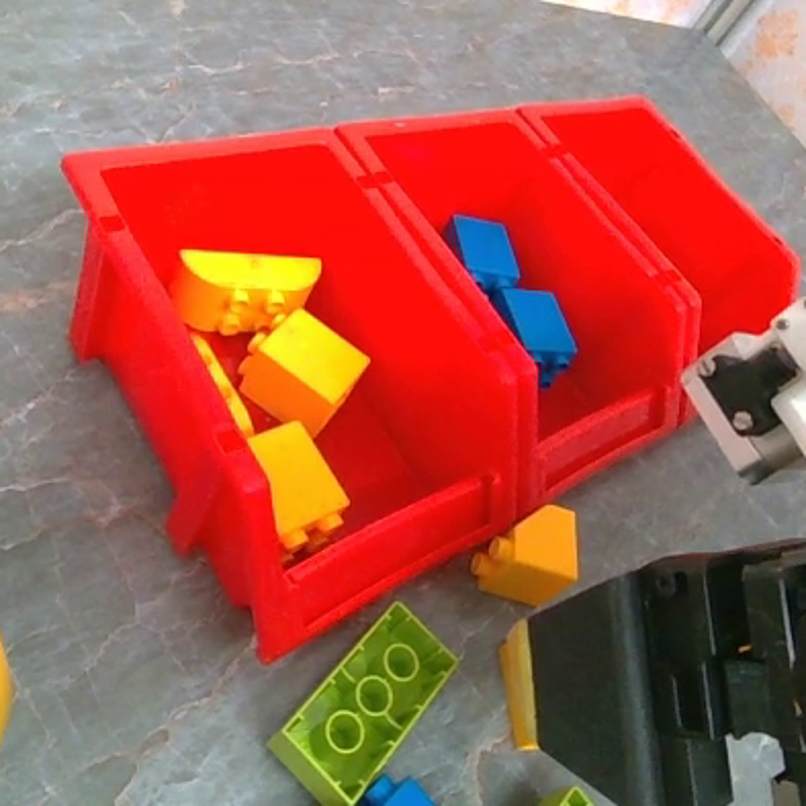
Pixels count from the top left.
To pass between the small blue brick at pixel column 479, row 242 and the green brick at pixel column 338, row 743 without going around either, which side of the green brick at pixel column 338, row 743 should the fingers skim past, right or left? Answer: Right
If you subtract the horizontal image position of the blue lego at pixel column 532, row 314 from that of the green brick at pixel column 338, row 743, measured from the left edge, is the result positive? Answer: No
Reading the photo as a north-up map, which of the blue lego at pixel column 532, row 314 or the green brick at pixel column 338, row 743 would you reach first when walking in from its southern edge? Answer: The green brick
Suppose someone insists the green brick at pixel column 338, row 743 is not closer to the camera than the blue lego at pixel column 532, row 314. Are they right or wrong? Answer: Wrong
